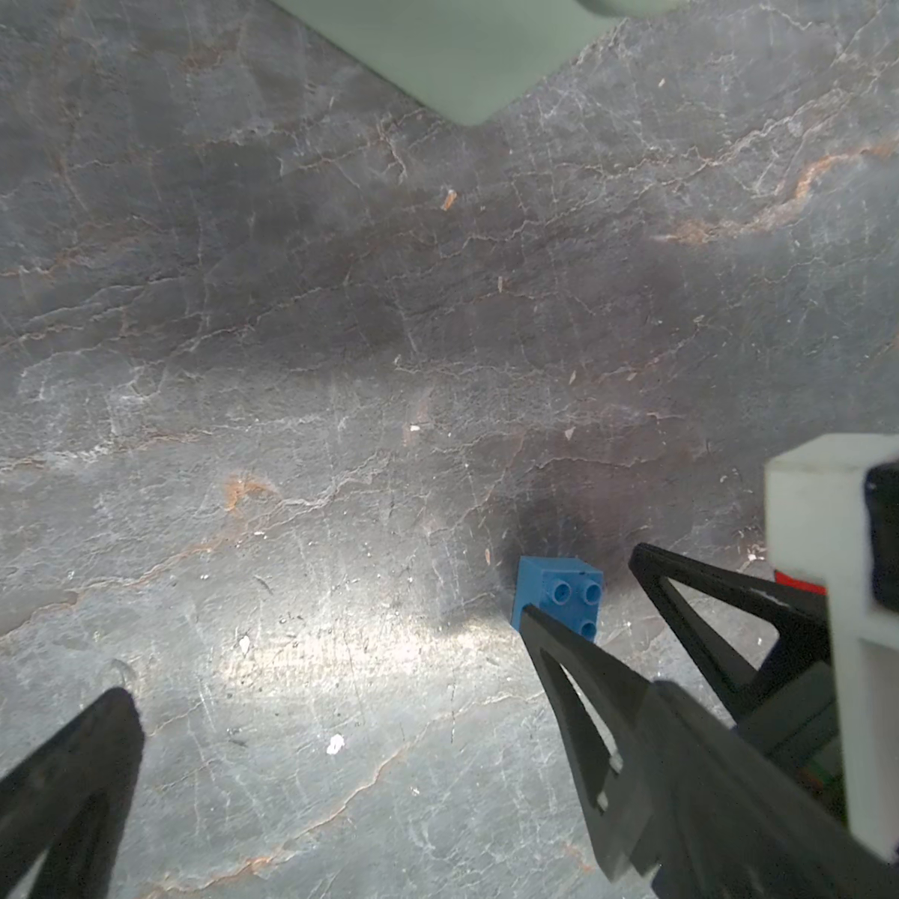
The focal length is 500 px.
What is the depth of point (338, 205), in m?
0.198
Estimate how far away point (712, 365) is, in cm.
25.8
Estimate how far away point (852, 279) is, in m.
0.281
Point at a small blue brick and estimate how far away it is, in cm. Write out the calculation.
Position in the image: (562, 585)
Opposite edges: (516, 590), (599, 601)
Size in the image = sqrt((599 - 516)^2 + (601 - 590)^2) = 84 px
True size ≈ 3.5 cm
Distance = focal length * true size / size in the image = 500 * 3.5 / 84 = 20.8 cm
